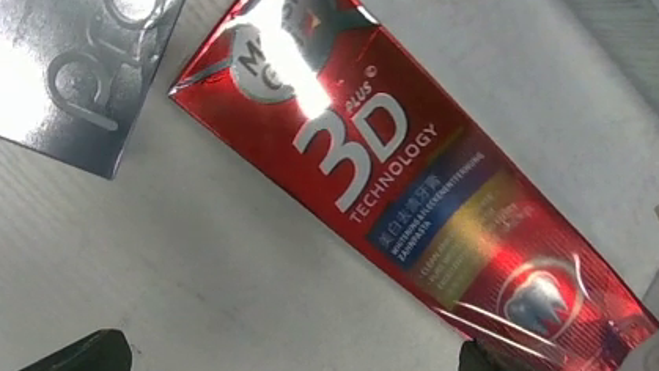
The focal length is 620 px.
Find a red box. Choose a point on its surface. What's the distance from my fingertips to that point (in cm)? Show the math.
Where the fingertips would meet: at (290, 347), depth ≈ 14.9 cm
Red box: at (299, 80), depth ≈ 17.7 cm
Ahead = object depth - fingertip depth = 17.7 - 14.9 = 2.8 cm
Right of the fingertips ≈ 0.2 cm
Down from the fingertips ≈ -7.3 cm
Straight-line distance = √(ahead² + right² + down²) = √(2.8² + 0.2² + (-7.3)²) = 7.8 cm
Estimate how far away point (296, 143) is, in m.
0.18
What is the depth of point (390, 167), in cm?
19.3
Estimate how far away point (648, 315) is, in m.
0.23
